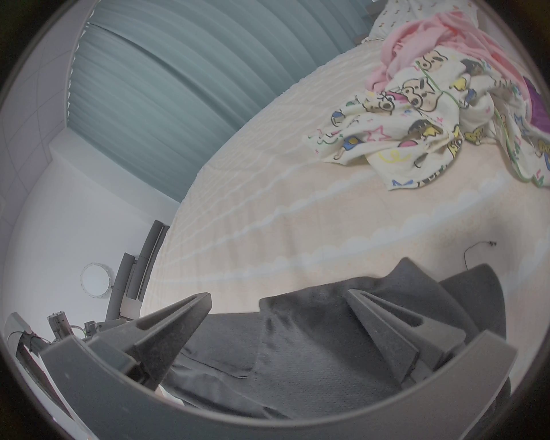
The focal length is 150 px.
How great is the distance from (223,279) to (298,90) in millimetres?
792

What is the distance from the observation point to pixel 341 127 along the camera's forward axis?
0.162 metres

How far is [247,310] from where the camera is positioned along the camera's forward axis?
0.552 feet

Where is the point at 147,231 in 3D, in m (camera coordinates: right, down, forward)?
(-1.942, 0.166, 1.843)

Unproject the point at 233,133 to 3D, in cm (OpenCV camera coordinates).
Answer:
(-40.8, -87.4, 133.1)

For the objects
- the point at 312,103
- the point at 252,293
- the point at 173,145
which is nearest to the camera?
the point at 252,293

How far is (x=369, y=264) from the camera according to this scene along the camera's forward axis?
4.24 inches

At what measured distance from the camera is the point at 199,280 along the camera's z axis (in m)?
0.288

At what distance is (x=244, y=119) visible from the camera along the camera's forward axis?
3.953 feet

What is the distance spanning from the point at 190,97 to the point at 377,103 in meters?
1.604

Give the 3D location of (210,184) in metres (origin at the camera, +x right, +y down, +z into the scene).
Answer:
(-0.296, -0.165, 0.642)

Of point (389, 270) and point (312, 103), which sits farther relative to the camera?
point (312, 103)

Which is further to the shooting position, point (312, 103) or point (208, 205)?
point (208, 205)

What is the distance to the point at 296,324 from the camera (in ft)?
0.329

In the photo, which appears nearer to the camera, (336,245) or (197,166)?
(336,245)

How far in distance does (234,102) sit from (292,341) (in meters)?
1.543

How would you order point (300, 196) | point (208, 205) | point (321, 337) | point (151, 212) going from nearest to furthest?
point (321, 337)
point (300, 196)
point (208, 205)
point (151, 212)

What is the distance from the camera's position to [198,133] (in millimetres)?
1326

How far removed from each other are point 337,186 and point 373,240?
8.0 cm

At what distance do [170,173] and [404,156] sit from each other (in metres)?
2.379

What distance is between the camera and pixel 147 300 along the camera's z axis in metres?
0.593

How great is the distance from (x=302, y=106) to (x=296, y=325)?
519 millimetres

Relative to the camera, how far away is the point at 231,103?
1.082m
